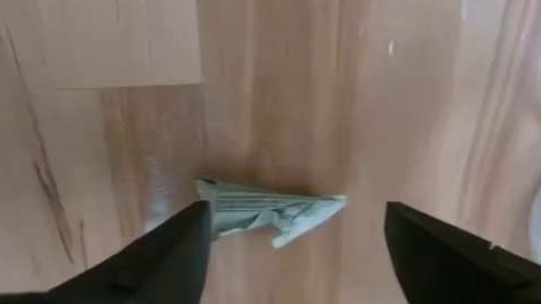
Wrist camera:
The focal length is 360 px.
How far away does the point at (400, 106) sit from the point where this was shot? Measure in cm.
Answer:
Somewhere near 13.4cm.
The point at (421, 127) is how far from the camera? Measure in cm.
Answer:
Approximately 13.9cm.
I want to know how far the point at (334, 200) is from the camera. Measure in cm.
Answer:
14.1cm, roughly.
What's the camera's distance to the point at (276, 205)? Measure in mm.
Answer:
Around 136mm.
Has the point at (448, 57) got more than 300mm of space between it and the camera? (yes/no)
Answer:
No
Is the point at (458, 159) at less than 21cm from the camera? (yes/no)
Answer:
Yes
